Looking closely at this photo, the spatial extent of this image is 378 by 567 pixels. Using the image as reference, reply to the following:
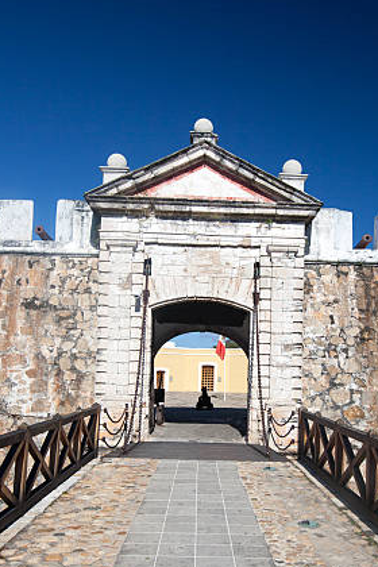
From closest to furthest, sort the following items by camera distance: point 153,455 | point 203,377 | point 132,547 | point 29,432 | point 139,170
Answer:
point 132,547, point 29,432, point 153,455, point 139,170, point 203,377

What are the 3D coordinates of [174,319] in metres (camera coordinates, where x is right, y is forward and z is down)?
(-0.34, 12.80, 0.88)

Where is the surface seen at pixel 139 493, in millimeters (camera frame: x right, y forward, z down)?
(-563, 5790, 2387)

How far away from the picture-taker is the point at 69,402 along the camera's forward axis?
9.03 meters

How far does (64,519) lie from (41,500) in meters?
0.71

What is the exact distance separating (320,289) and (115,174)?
423 cm

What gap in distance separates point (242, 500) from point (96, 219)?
19.2ft

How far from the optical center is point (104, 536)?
4349 mm

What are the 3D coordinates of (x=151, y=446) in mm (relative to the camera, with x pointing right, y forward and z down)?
(-639, 8786, 2789)

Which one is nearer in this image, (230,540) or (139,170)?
(230,540)

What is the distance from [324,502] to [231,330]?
26.3ft

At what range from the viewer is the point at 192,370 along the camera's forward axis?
2789 centimetres

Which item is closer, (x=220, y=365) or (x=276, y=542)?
(x=276, y=542)

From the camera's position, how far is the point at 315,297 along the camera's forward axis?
9330 millimetres

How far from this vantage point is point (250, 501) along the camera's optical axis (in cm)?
552

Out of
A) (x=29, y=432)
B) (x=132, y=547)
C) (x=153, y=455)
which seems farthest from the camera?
(x=153, y=455)

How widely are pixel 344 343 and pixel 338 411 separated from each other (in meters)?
1.20

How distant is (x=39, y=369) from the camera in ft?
30.2

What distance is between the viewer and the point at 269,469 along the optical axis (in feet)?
23.8

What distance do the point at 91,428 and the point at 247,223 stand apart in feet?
14.5

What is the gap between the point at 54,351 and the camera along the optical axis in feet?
30.3

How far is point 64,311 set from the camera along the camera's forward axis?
934 centimetres

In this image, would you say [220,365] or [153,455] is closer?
[153,455]
